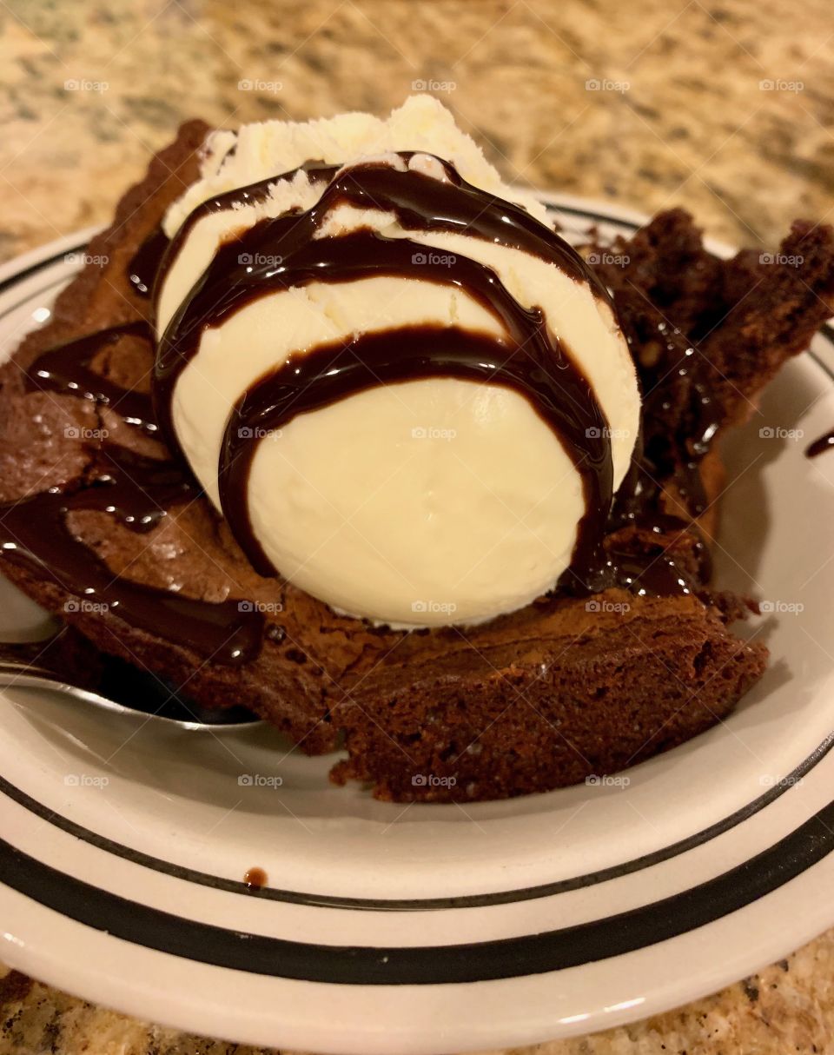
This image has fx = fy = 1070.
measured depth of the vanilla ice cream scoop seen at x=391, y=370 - 12.2 cm
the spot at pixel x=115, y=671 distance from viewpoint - 14.7 cm
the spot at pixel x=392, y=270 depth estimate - 12.2 cm
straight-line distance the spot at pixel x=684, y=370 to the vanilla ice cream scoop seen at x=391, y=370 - 6.2 cm
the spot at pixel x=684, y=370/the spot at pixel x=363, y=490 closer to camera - The spot at pixel x=363, y=490
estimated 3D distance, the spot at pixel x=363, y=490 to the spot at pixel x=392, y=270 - 2.6 cm
